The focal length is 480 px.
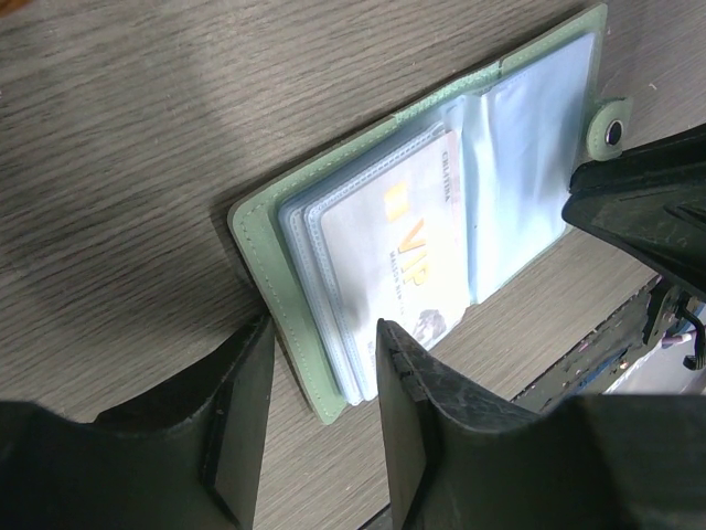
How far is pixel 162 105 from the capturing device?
0.336 ft

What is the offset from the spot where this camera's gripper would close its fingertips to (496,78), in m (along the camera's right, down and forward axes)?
(0.058, -0.081, 0.012)

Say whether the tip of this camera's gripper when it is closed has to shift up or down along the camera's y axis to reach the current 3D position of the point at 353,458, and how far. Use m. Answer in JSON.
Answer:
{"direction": "down", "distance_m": 0.073}

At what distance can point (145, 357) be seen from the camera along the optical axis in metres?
0.129

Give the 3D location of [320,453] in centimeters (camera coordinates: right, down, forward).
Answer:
(-1.4, 8.2, 20.6)

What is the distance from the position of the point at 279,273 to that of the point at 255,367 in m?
0.033

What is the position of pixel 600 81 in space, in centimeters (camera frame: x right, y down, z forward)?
(10.5, -7.8, 20.6)

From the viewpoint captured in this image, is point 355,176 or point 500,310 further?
point 500,310

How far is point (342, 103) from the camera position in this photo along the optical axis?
0.430 feet

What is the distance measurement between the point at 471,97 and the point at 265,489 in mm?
168

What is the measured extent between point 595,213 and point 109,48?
6.92 inches

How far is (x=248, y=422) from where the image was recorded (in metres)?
0.101

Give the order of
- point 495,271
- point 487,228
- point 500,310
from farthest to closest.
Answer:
1. point 500,310
2. point 495,271
3. point 487,228

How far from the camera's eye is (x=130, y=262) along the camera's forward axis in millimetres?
114

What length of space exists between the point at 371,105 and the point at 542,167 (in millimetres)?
92

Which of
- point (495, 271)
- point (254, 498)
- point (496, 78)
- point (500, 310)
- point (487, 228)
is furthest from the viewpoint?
point (500, 310)

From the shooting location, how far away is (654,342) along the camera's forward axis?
17.44 inches

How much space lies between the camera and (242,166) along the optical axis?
12.1 cm

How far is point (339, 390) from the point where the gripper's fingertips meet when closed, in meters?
0.039

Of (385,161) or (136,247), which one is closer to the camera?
(136,247)

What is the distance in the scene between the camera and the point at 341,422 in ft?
0.671

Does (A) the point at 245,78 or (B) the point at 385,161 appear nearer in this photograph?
(A) the point at 245,78

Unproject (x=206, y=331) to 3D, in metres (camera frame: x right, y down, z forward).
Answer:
(-0.043, 0.020, 0.138)

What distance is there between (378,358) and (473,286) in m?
0.081

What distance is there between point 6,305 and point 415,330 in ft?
0.424

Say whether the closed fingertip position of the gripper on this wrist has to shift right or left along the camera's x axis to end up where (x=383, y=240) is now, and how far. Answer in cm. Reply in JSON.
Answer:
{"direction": "right", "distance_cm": 1.9}

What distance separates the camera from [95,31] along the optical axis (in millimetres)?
89
